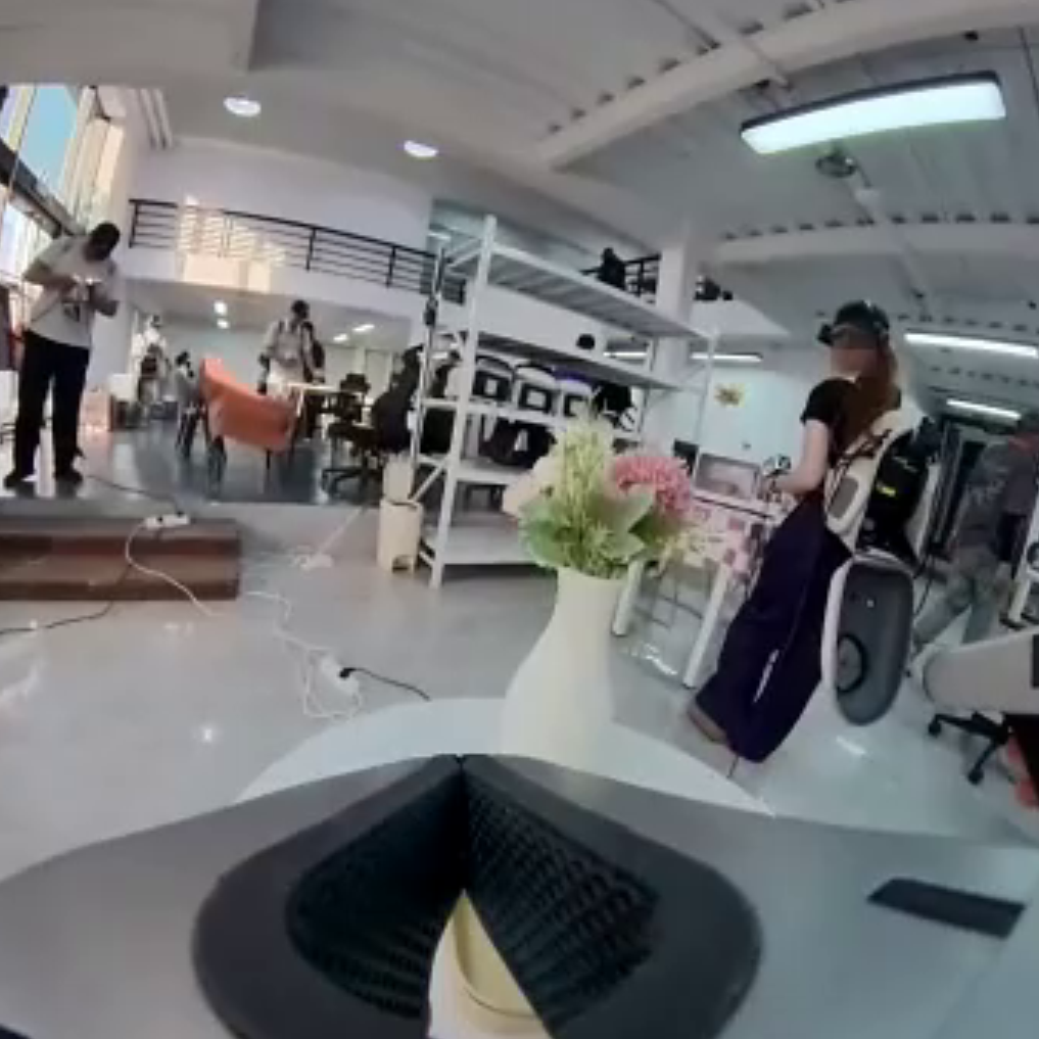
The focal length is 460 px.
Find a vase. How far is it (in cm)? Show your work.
Location: (562, 691)
Edges: (521, 662), (606, 674)
Span in the image = √((606 - 521)² + (674 - 662)²) = 86 px
Actual span ≈ 7.1 cm
Distance from the camera = focal length · actual span / span in the image = 460 · 7.1 / 86 = 38.0 cm
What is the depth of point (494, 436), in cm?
345.3
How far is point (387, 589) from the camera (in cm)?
237.1
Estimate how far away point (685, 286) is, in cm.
322.5
